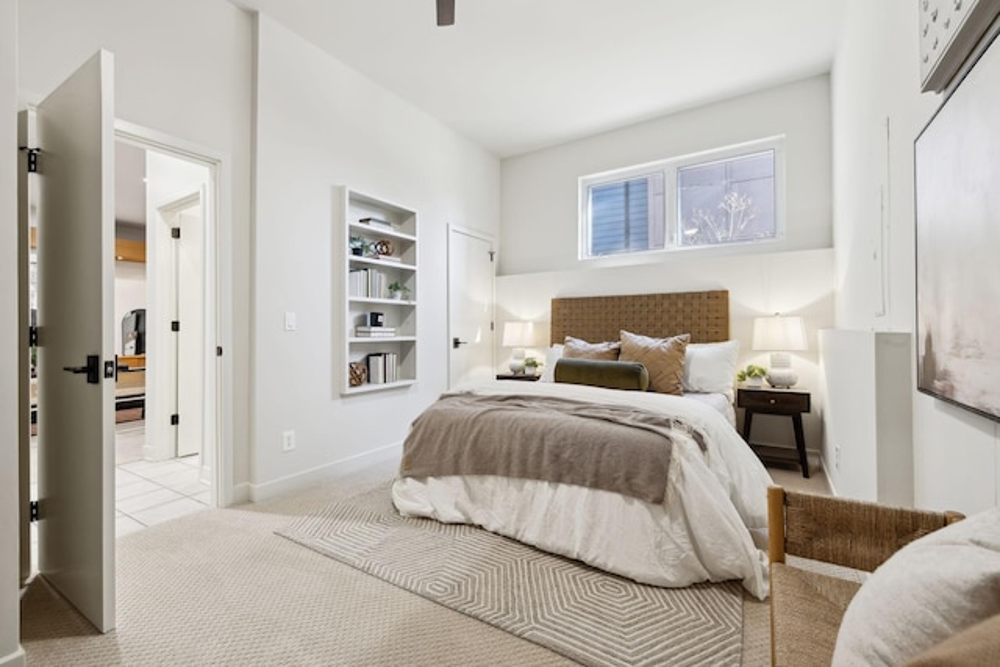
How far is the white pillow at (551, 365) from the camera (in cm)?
402.7
